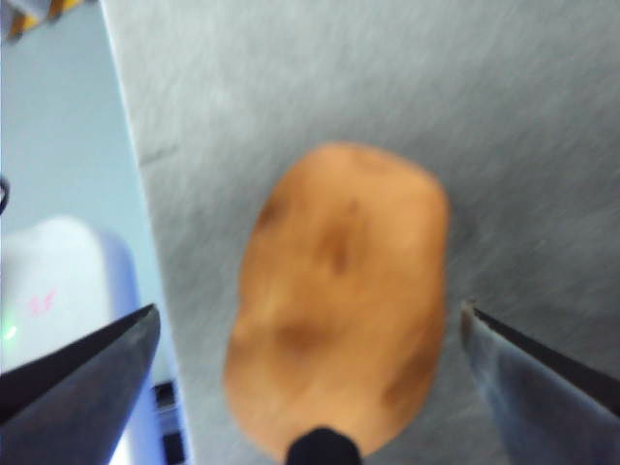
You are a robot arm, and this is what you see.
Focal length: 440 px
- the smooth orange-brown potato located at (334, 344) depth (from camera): 10.2 cm
